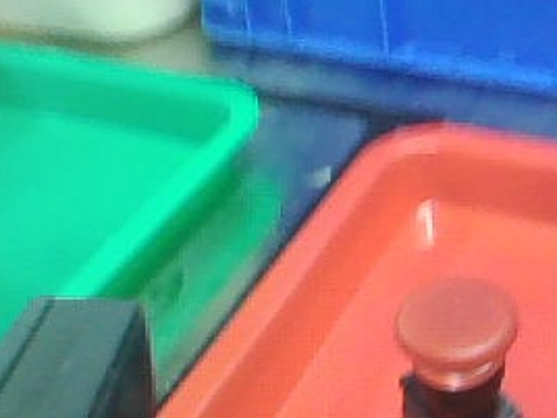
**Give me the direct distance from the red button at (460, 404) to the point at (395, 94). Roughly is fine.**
roughly 27cm

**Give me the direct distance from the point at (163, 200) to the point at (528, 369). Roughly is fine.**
roughly 18cm

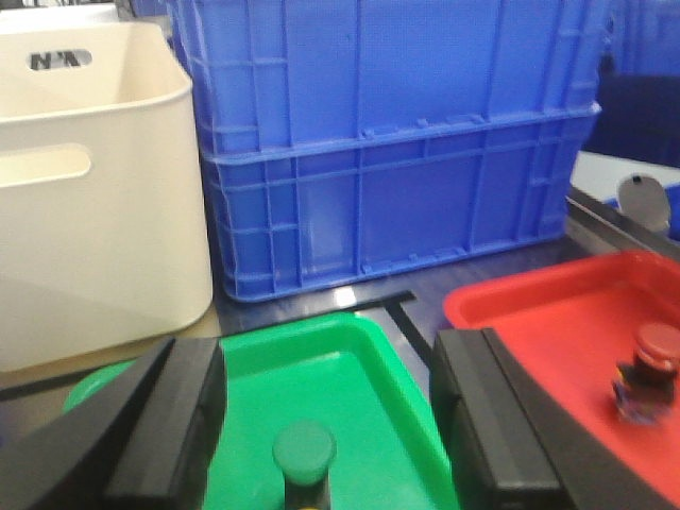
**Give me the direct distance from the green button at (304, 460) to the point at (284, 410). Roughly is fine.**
roughly 13cm

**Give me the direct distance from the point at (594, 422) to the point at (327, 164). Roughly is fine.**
roughly 31cm

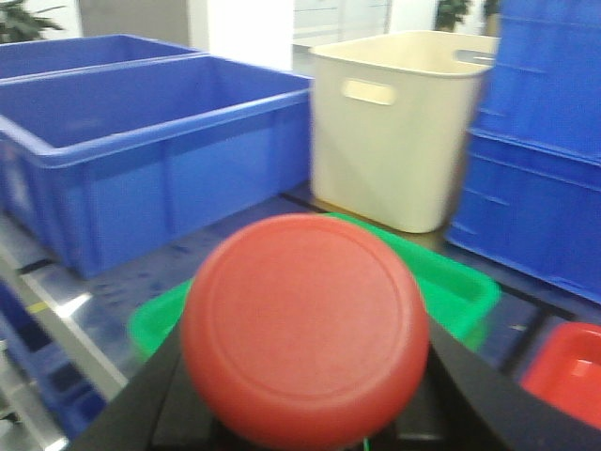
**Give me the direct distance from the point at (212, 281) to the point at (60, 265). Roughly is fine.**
roughly 58cm

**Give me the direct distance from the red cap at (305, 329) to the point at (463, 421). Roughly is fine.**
roughly 3cm

